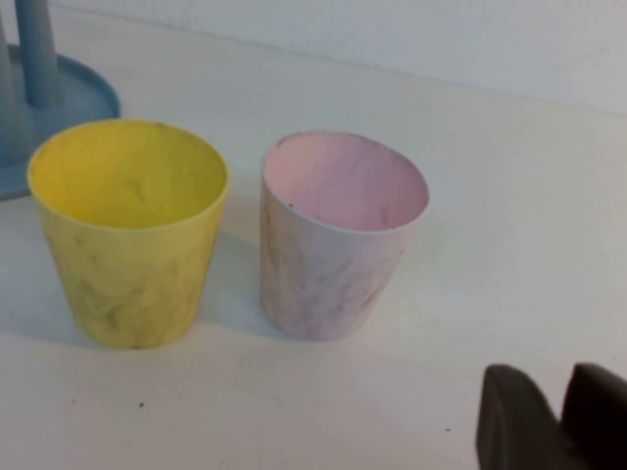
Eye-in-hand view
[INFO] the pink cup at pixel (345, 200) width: 67 mm
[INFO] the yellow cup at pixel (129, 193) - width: 71 mm
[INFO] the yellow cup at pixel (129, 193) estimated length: 103 mm
